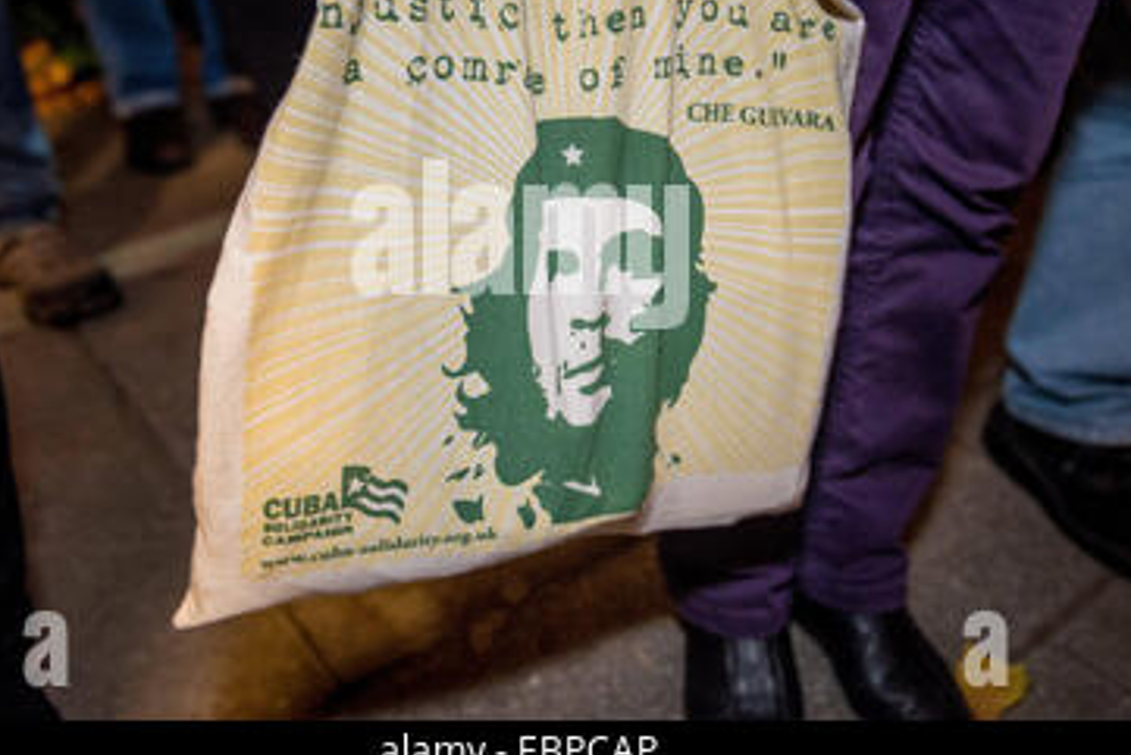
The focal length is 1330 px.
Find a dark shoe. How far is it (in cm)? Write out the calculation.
Pixel: (885, 665)
Opposite edges: (797, 603), (969, 718)
Apparent size = sqrt((969 - 797)**2 + (718 - 603)**2) = 207 px
Actual size ~ 19.4 cm
Distance from the camera = focal length * actual size / apparent size = 1330 * 19.4 / 207 = 124.6 cm
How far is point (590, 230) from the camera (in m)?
0.881
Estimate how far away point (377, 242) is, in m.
0.848
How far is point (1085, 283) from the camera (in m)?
1.384
